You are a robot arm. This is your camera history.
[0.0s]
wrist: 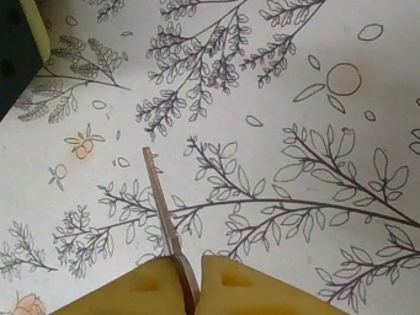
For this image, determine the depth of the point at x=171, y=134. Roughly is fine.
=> 0.16 m
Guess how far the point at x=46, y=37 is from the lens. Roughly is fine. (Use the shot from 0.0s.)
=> 0.16 m
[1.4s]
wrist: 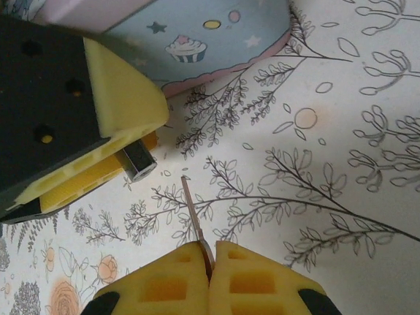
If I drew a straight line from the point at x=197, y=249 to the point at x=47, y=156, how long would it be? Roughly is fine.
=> 0.05 m
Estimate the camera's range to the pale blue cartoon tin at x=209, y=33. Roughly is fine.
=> 0.10 m
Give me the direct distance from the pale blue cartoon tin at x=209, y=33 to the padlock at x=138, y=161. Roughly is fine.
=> 0.06 m
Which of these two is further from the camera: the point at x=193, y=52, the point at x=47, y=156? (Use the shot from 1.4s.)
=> The point at x=193, y=52
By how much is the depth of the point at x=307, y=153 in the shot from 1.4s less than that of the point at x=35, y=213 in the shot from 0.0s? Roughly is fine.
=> 0.07 m
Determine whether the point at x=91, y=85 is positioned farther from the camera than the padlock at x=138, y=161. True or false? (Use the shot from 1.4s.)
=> False
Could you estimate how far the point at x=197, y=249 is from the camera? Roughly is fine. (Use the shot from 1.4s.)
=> 0.09 m
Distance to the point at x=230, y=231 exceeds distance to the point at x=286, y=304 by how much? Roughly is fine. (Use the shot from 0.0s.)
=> 0.07 m
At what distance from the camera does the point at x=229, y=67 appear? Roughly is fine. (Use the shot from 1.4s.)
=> 0.13 m
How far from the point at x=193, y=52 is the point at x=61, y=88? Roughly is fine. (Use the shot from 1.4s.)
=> 0.05 m
